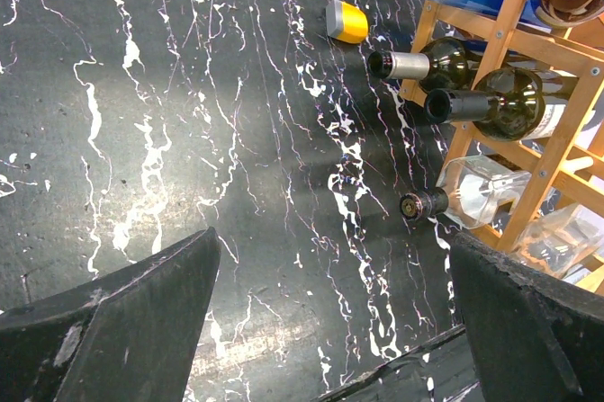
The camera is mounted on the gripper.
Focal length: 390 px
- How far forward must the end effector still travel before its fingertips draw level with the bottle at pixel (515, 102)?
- 8.4 inches.
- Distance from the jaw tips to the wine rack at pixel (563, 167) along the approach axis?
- 7.2 inches.
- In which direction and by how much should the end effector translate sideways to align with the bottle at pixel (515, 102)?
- Right 6.7 inches.
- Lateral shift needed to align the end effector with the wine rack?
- Right 8.9 inches.
